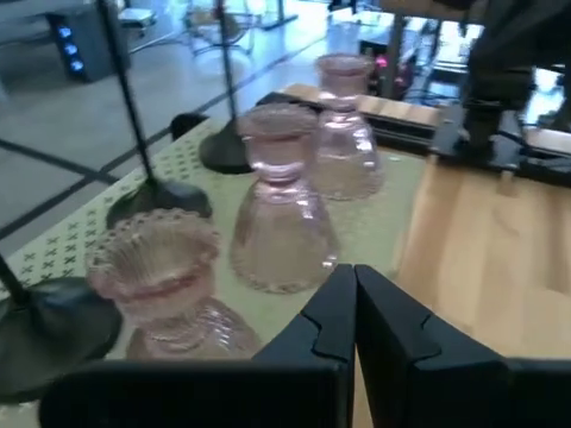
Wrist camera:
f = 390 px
* **depth offset the spot at pixel (150,36) relative to the spot at pixel (300,65):** 59 cm
* **depth offset the spot at pixel (273,73) relative to the spot at pixel (431,139):** 274 cm
* **depth offset the spot at pixel (365,49) relative to the spot at pixel (408,379):** 241 cm
* **the spot at pixel (342,79) z distance from camera:** 26 cm
* **distance between the spot at pixel (300,65) and the spot at pixel (273,73):** 30 cm
* **the spot at pixel (408,379) distance from the spot at pixel (431,139):** 65 cm
